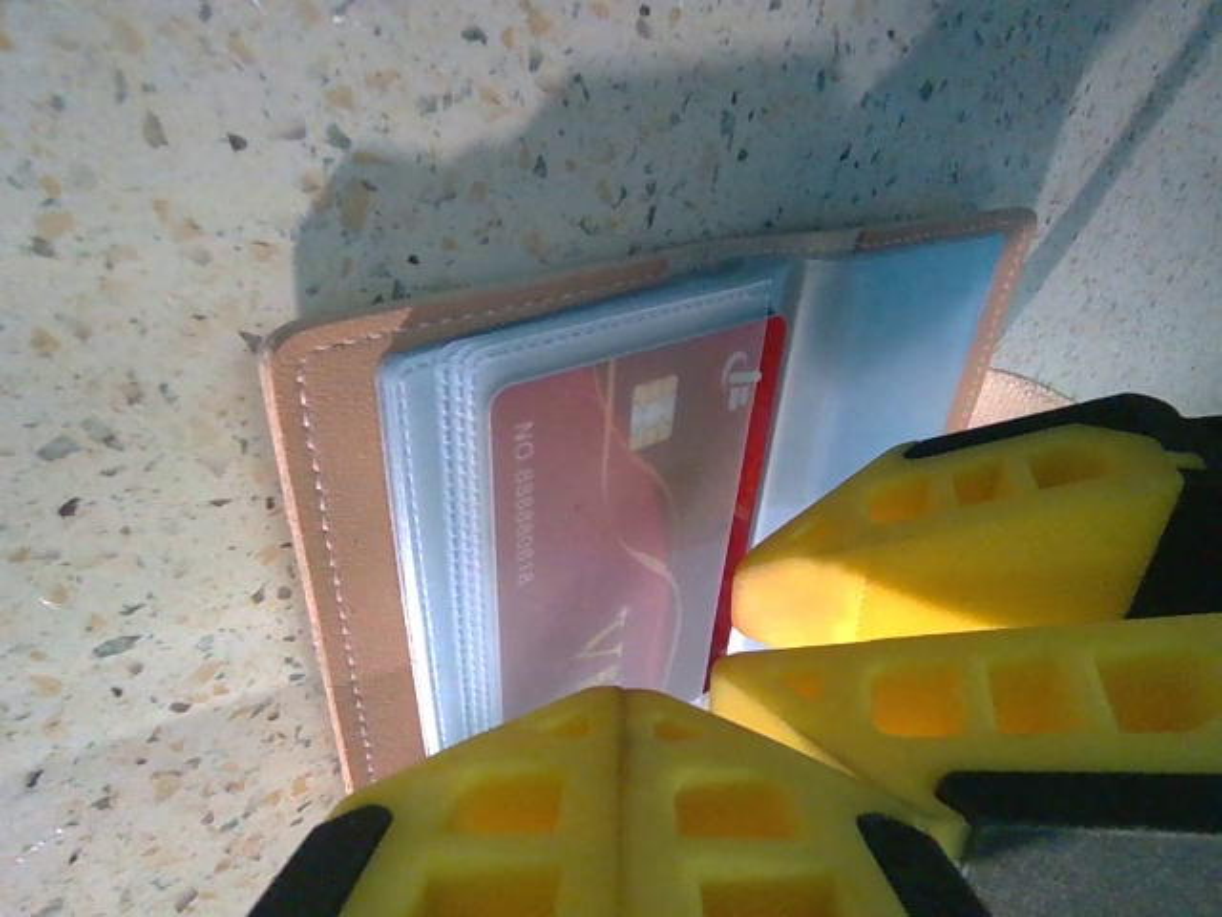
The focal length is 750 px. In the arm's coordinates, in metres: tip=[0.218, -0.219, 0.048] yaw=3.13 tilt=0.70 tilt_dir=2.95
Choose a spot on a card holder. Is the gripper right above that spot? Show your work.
Card holder: pixel (892, 342)
Going straight down, the gripper lands at: (515, 619)
Gap right in the image ≈ 0.086 m
Gap up in the image ≈ 0.020 m
Image right, in the arm's axes = (cos(yaw), sin(yaw)) = (cos(3.13), sin(3.13)) = (-1.000, 0.012)
Image up, in the arm's axes = (-sin(yaw), cos(yaw)) = (-0.012, -1.000)
Move = gap right * image right + gap up * image up = 0.086 * (-1.000, 0.012) + 0.020 * (-0.012, -1.000) = (-0.086, -0.019) m
Target = tip + move = (0.218, -0.219) + (-0.086, -0.019) = (0.132, -0.238) m
Distance to move = sqrt((-0.086)^2 + (-0.019)^2) = 0.088 m
Lined up (within 0.02 m)? 0.088 >= 0.02, so no
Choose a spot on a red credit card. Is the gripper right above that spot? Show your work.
Red credit card: pixel (621, 491)
Going straight down, the gripper lands at: (515, 619)
Gap right in the image ≈ 0.020 m
Gap up in the image ≈ 0.014 m
Image right, in the arm's axes = (cos(yaw), sin(yaw)) = (cos(3.13), sin(3.13)) = (-1.000, 0.012)
Image up, in the arm's axes = (-sin(yaw), cos(yaw)) = (-0.012, -1.000)
Move = gap right * image right + gap up * image up = 0.020 * (-1.000, 0.012) + 0.014 * (-0.012, -1.000) = (-0.020, -0.014) m
Target = tip + move = (0.218, -0.219) + (-0.020, -0.014) = (0.198, -0.233) m
Distance to move = sqrt((-0.020)^2 + (-0.014)^2) = 0.024 m
Lined up (within 0.02 m)? 0.024 >= 0.02, so no
